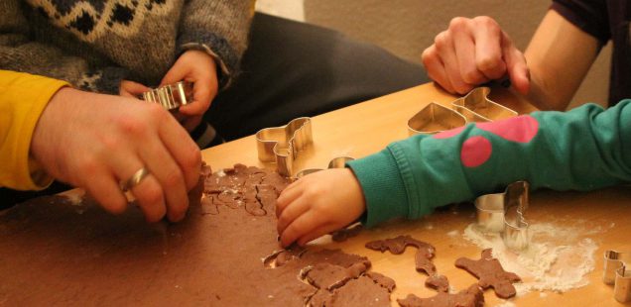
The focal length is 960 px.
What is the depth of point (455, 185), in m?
0.940
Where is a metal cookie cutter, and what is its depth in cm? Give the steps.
Location: (506, 215)
Edges: (500, 193), (515, 250)
Apparent size = sqrt((515 - 500)**2 + (250 - 193)**2) = 59 px
Actual size ~ 5.7 cm
Depth = focal length * actual size / apparent size = 960 * 5.7 / 59 = 92.7 cm
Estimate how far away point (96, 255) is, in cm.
94.2
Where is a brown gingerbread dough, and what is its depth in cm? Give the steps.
Location: (490, 273)
Edges: (460, 257), (515, 291)
Apparent size = sqrt((515 - 460)**2 + (291 - 257)**2) = 65 px
Actual size ~ 5.8 cm
Depth = focal length * actual size / apparent size = 960 * 5.8 / 65 = 85.7 cm
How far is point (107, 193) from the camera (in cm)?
91.3
